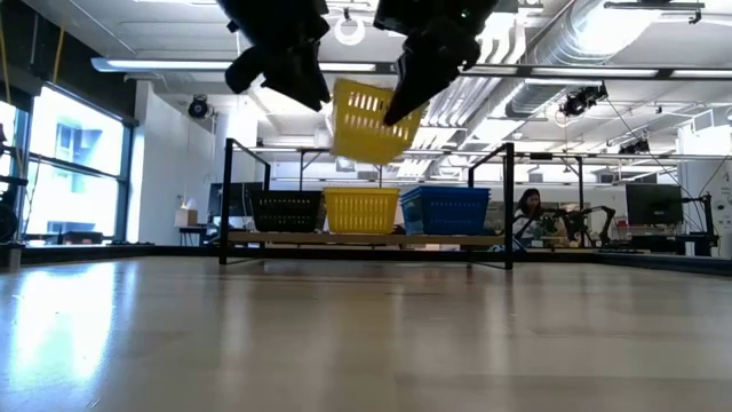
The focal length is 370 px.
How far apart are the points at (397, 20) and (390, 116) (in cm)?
10.0
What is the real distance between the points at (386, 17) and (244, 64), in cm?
15.8
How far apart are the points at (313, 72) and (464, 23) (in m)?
0.201
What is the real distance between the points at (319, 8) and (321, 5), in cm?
0.9
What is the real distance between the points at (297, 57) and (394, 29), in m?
0.118
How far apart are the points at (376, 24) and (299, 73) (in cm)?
11.0
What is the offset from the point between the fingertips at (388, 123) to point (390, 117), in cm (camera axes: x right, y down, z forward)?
0.2, -0.5, -0.7
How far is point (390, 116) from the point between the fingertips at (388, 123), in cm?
1.0
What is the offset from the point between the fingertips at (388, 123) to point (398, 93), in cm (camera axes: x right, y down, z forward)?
1.0, -2.9, -1.9
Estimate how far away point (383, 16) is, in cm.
39.3
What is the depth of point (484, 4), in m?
0.398
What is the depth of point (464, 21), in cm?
39.7
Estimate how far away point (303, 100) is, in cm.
48.4
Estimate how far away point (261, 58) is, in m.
0.394
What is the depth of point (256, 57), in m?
0.392
